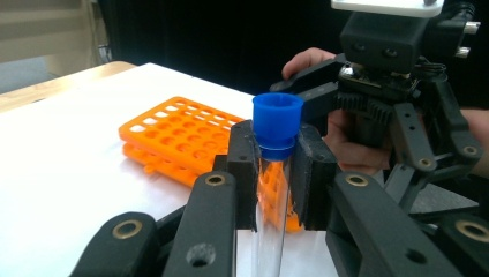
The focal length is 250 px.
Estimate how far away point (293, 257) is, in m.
0.246
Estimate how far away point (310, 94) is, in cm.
17.0
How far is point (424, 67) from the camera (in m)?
0.152
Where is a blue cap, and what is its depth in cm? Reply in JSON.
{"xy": [277, 118], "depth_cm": 8.9}
